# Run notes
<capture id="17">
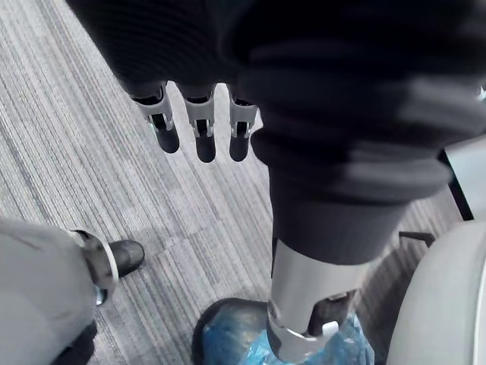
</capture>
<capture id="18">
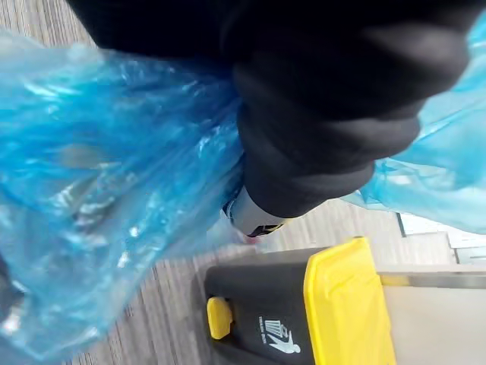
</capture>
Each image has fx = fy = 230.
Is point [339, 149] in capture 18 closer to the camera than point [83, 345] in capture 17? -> Yes.
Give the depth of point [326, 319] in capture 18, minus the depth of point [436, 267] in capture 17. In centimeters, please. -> -16.8
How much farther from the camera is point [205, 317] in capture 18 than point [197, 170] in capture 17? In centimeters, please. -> 19.8
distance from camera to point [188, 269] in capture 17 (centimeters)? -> 47.7
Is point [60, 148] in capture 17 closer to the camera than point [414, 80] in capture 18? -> No.
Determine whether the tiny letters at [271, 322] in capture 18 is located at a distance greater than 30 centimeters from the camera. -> Yes.
